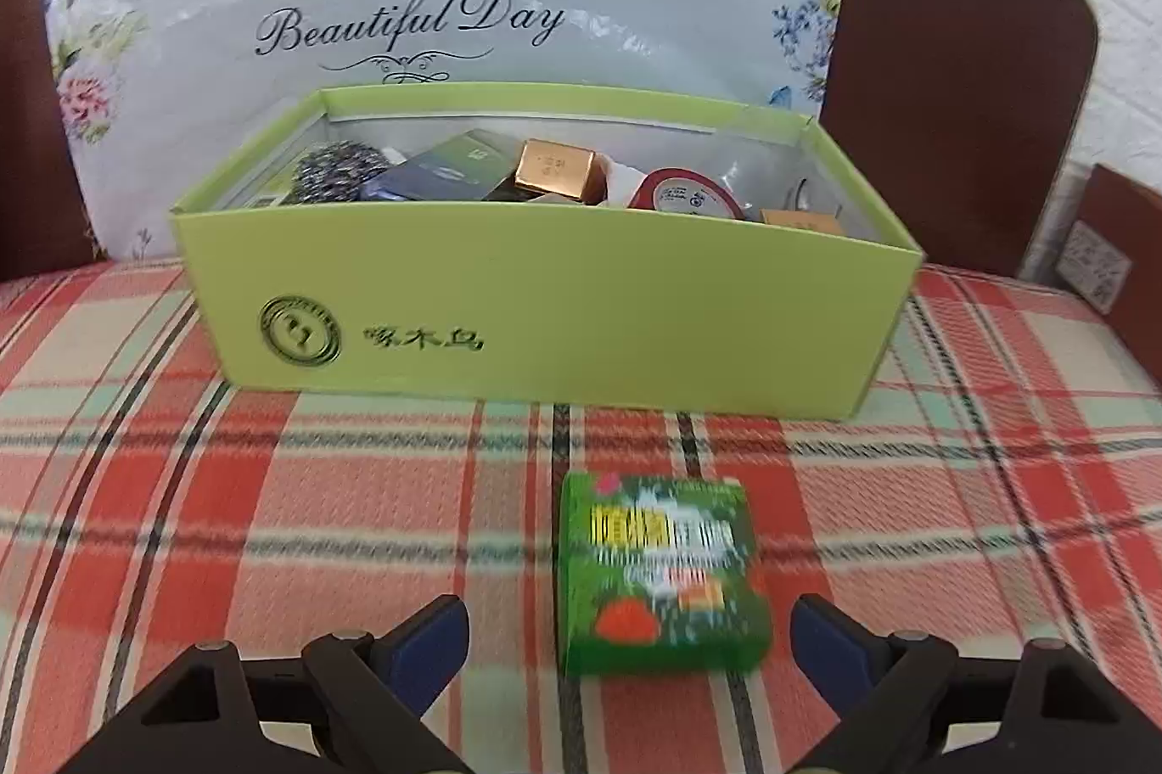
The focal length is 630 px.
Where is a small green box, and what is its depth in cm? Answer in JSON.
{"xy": [658, 570], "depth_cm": 17.2}
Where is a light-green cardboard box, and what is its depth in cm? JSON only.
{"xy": [426, 298], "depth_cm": 21.0}
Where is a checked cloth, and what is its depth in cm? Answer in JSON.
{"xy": [1016, 485], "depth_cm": 25.4}
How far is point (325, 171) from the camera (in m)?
0.205
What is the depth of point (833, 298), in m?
0.214
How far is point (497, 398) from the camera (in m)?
0.247
